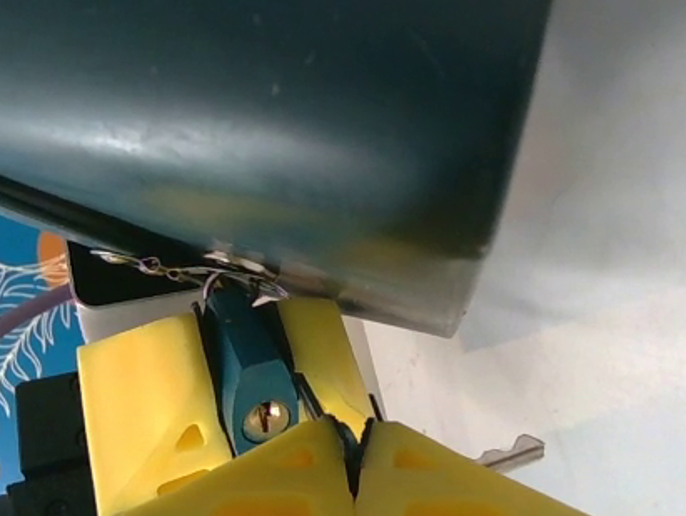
Please identify which of the tin box @ <202, 42> and the point at <202, 274> is nearest the camera.
the tin box @ <202, 42>
depth from camera for the point at <585, 227>
(Unit: inches)
about 8.7 in
Verify: the key @ <516, 455> has smaller depth from the camera than the point at <593, 301>.
no
So which is further, the teal padlock @ <239, 356> or the point at <156, 318>?
the point at <156, 318>
From the camera, how far is the point at <276, 451> (inches)?
about 3.2 in
i need the depth for the point at <623, 430>
(Unit: inches)
about 9.1 in
What's the depth to the point at <568, 121> (inches)?
about 8.3 in
